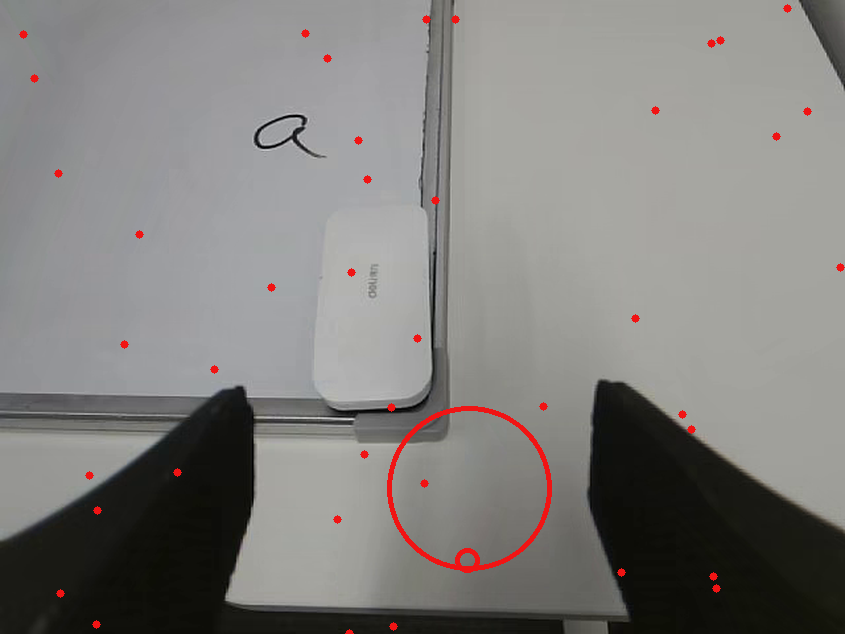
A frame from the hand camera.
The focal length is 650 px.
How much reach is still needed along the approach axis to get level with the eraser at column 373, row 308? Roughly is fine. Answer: 212 millimetres.
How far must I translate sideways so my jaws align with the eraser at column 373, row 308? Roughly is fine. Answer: Left 21 millimetres.
